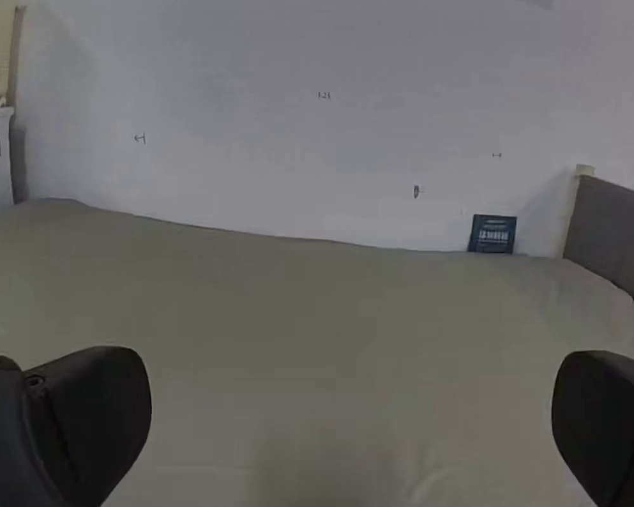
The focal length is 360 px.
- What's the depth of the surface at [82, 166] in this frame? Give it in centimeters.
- ~121.4 centimeters
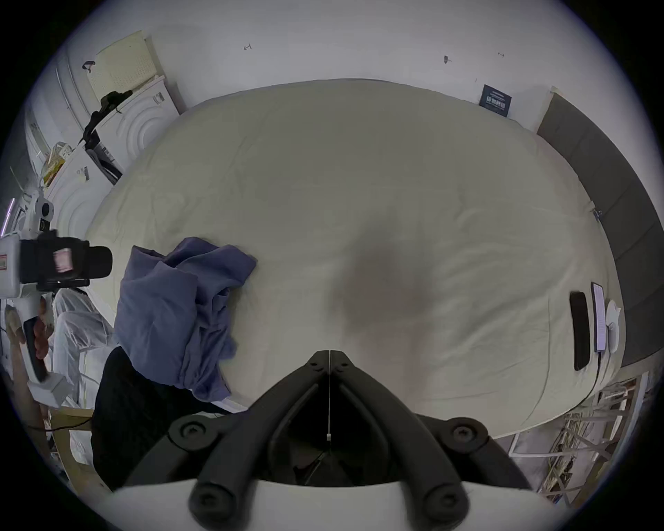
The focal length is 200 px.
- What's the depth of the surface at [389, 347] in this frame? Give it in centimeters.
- ~19.5 centimeters
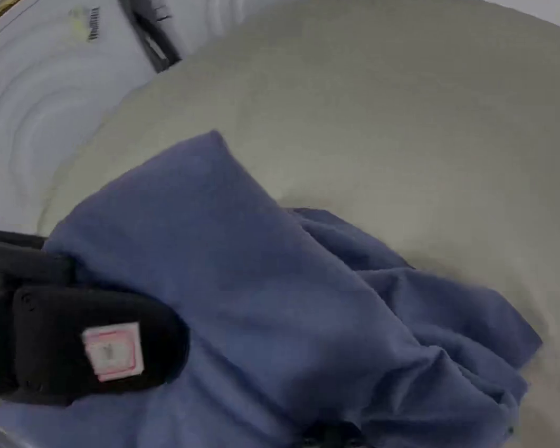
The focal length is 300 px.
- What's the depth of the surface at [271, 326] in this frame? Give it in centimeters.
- ~9.5 centimeters
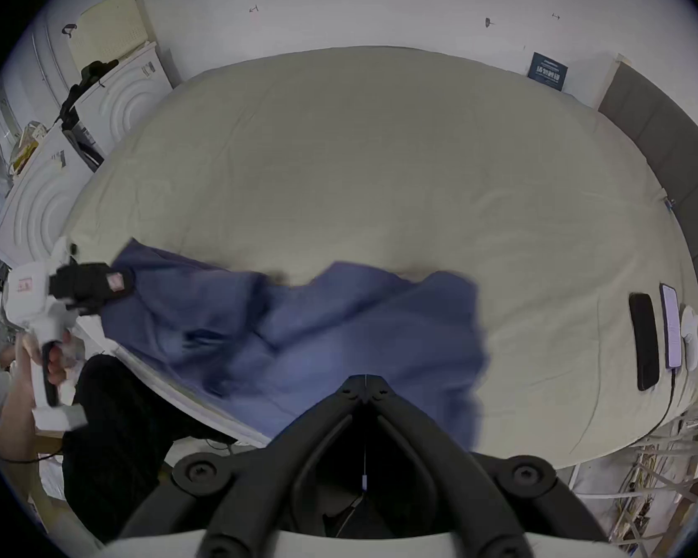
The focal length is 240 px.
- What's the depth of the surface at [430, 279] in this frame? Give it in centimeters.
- ~22.2 centimeters
